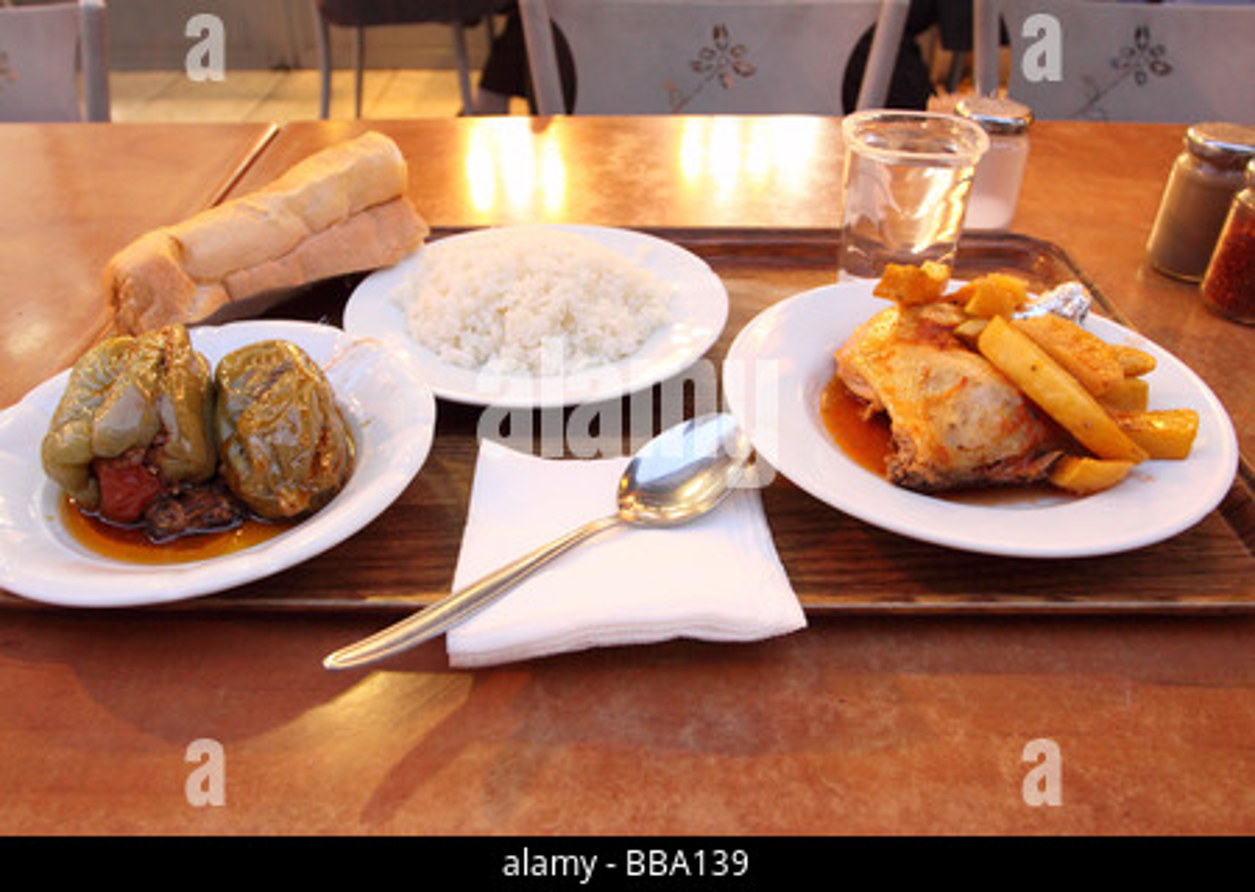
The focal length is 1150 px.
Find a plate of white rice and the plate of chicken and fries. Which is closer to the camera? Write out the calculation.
Plate of white rice: at (545, 313), depth ≈ 60.5 cm
Plate of chicken and fries: at (977, 416), depth ≈ 49.4 cm
Compare the depths: 49.4 < 60.5
Answer: plate of chicken and fries
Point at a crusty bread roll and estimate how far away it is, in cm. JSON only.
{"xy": [271, 238], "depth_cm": 62.2}
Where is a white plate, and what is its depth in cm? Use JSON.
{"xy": [997, 528], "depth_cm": 45.4}
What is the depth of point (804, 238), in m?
0.746
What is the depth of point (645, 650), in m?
0.447
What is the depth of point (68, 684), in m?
0.431
